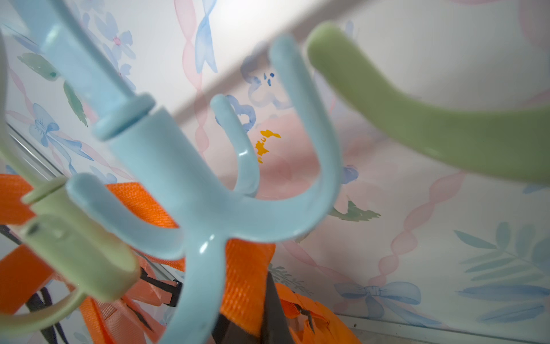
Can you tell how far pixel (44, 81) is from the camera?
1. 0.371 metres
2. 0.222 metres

1

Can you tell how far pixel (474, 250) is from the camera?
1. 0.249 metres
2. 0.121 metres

1

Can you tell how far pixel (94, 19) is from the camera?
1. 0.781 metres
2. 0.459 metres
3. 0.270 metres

3

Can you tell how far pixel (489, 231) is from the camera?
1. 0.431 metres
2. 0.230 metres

2

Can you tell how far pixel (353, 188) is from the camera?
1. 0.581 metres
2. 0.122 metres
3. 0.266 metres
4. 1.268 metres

3

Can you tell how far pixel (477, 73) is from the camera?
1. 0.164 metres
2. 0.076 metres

1

